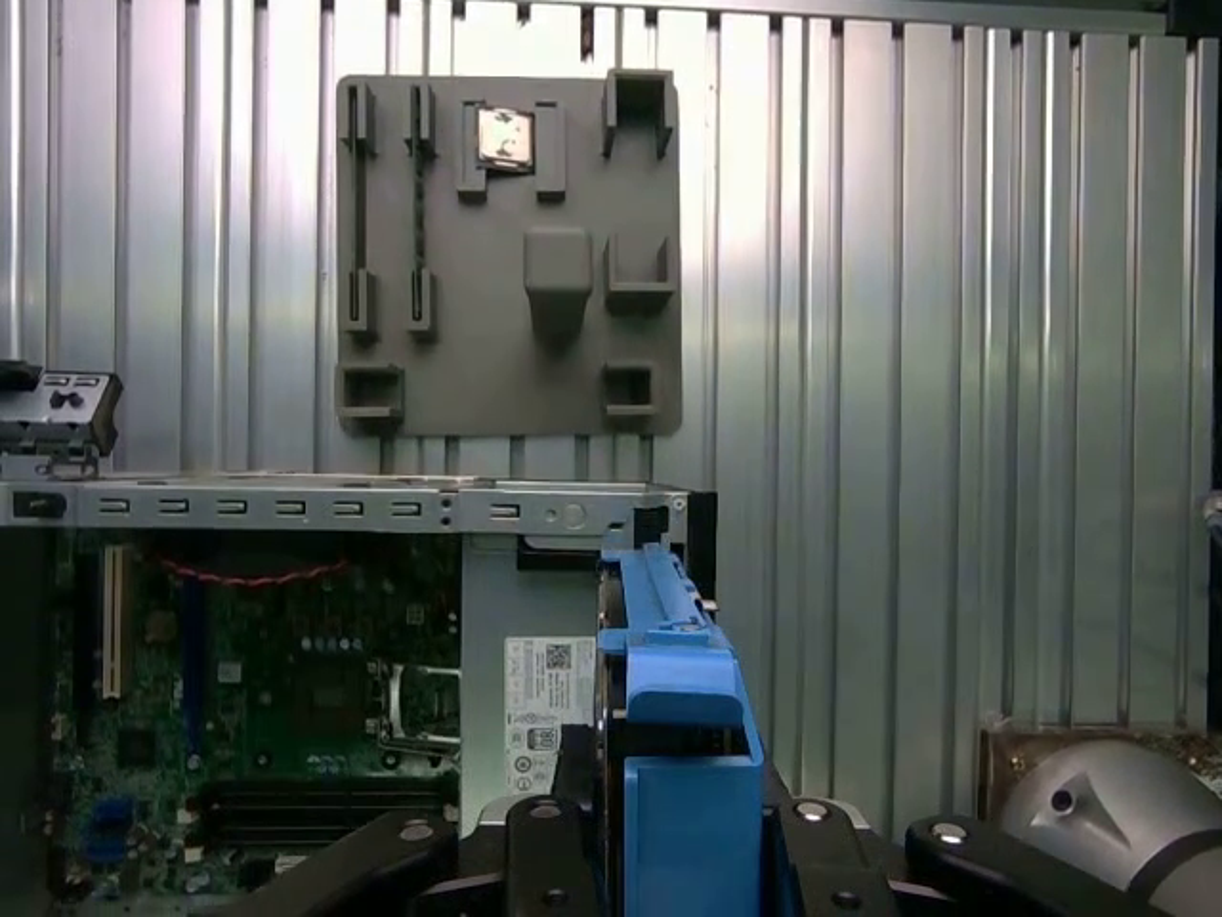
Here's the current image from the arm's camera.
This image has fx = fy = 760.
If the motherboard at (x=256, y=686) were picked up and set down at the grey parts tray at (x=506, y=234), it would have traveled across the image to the right.
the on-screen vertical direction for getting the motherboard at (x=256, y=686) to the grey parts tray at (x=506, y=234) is up
